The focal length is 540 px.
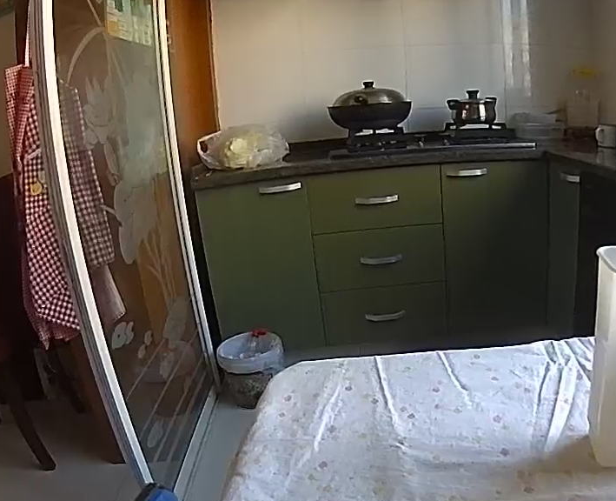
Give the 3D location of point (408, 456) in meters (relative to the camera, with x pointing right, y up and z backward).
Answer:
(0.077, -0.161, -0.392)

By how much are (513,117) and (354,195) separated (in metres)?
0.968

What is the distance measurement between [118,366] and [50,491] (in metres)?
0.715

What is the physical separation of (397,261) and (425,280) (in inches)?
5.23

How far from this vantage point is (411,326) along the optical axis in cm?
203.2

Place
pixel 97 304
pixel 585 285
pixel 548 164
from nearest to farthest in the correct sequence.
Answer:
pixel 97 304
pixel 585 285
pixel 548 164

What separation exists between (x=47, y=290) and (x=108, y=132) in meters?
0.446

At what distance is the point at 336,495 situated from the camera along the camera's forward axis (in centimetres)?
36.4

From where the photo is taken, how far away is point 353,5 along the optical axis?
222.9 centimetres

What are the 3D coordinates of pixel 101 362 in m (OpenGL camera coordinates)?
(-0.459, -0.225, -1.095)

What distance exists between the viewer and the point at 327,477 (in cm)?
38.5

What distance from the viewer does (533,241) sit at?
1893 mm

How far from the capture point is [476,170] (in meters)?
1.836

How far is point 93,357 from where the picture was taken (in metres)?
1.097

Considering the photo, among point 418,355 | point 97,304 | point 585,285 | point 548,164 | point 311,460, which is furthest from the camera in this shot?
point 548,164

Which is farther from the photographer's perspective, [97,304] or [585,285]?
[585,285]

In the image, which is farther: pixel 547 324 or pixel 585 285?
pixel 547 324

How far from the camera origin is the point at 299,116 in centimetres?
236.6

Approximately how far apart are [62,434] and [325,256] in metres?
1.232

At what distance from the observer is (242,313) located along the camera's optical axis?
2039mm

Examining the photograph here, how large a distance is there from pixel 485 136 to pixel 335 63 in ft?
2.456

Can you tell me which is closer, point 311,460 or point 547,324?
point 311,460

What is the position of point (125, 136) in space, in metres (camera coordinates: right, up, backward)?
(-0.506, 0.321, -1.398)
